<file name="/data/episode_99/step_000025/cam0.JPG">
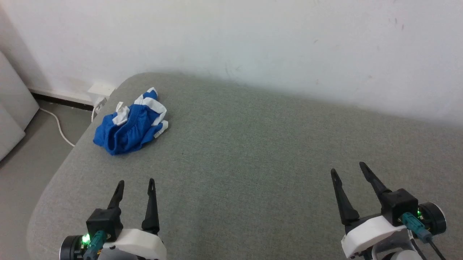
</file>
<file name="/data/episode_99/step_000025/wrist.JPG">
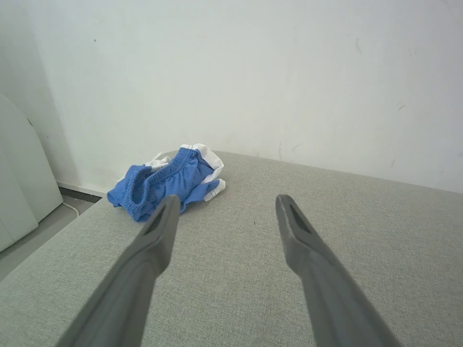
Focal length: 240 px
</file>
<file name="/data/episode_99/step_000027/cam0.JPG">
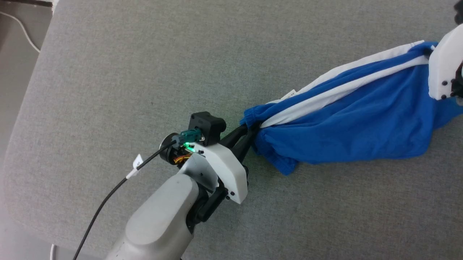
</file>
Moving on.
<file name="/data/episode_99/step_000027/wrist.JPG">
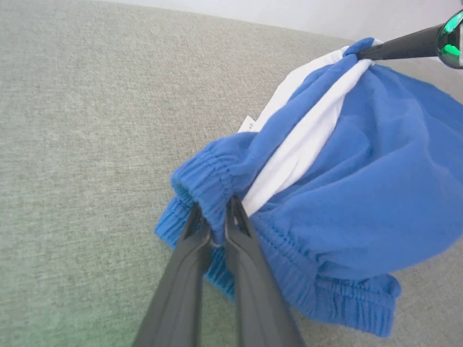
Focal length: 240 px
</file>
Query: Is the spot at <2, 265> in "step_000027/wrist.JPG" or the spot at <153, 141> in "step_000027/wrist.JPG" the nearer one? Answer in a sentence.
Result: The spot at <2, 265> in "step_000027/wrist.JPG" is in front.
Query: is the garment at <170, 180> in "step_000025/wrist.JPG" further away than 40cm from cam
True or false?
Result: false
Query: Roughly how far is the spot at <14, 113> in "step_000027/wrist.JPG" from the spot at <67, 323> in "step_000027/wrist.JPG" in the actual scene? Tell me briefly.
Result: About 11.1cm.
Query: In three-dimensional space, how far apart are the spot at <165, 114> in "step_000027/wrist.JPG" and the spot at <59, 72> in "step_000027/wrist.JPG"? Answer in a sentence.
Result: I'd say 7.1cm.
